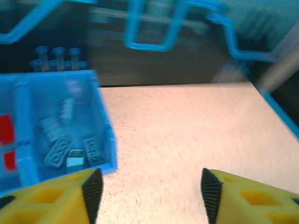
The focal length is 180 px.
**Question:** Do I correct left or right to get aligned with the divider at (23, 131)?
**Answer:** Left

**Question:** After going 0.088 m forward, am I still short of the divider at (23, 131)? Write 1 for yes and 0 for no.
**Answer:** 1

